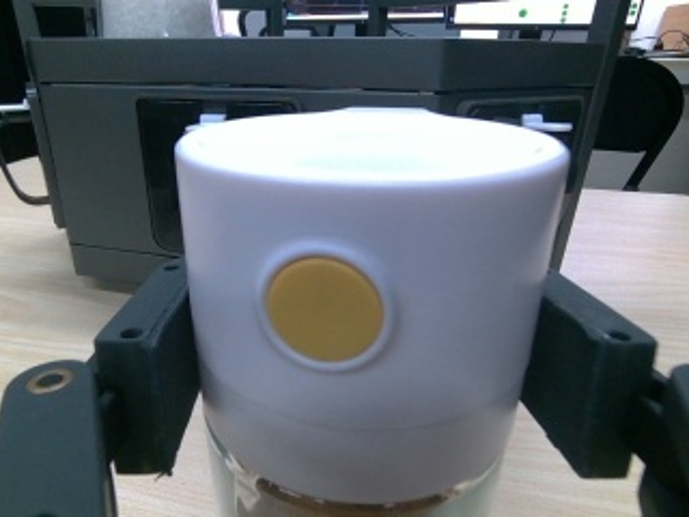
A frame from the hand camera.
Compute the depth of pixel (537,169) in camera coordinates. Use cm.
6.4 cm
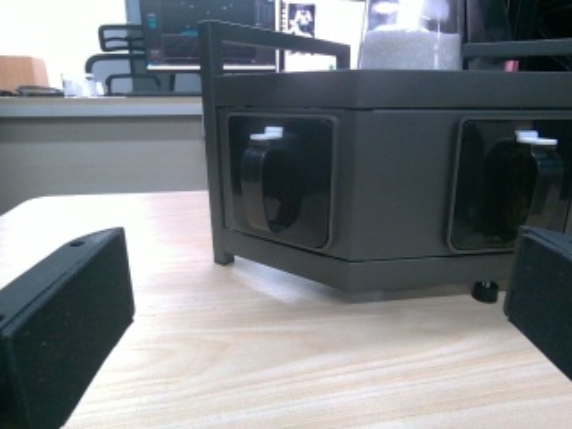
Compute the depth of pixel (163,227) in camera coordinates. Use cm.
40.7 cm
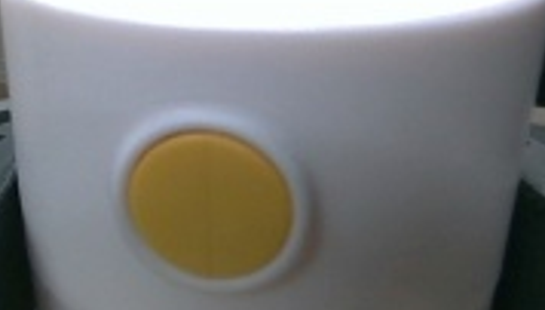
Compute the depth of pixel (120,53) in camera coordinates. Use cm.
5.9 cm
